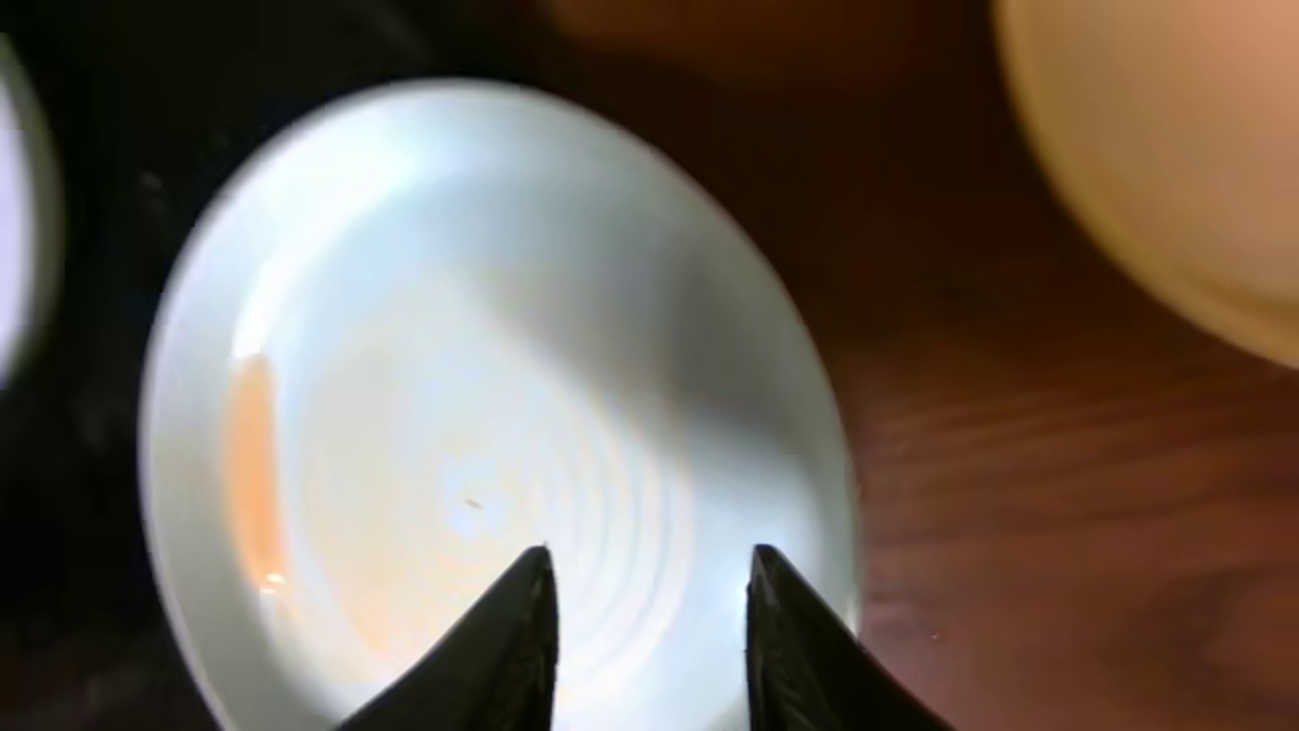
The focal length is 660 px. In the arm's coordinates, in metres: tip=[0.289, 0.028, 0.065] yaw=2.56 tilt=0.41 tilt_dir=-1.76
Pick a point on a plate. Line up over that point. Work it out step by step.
Plate: pixel (484, 366)
Going straight down, the gripper lands at: (693, 483)
Error right in the image ~ -0.057 m
Error up in the image ~ 0.030 m
Image right, in the arm's axes = (cos(yaw), sin(yaw)) = (cos(2.56), sin(2.56)) = (-0.836, 0.549)
Image up, in the arm's axes = (-sin(yaw), cos(yaw)) = (-0.549, -0.836)
Move = error right * image right + error up * image up = -0.057 * (-0.836, 0.549) + 0.030 * (-0.549, -0.836) = (0.031, -0.056) m
Target = tip + move = (0.289, 0.028) + (0.031, -0.056) = (0.320, -0.028) m
Length of the move = sqrt(0.031**2 + (-0.056)**2) = 0.064 m
Lined up before the move (within 0.02 m)? 0.064 >= 0.02, so no
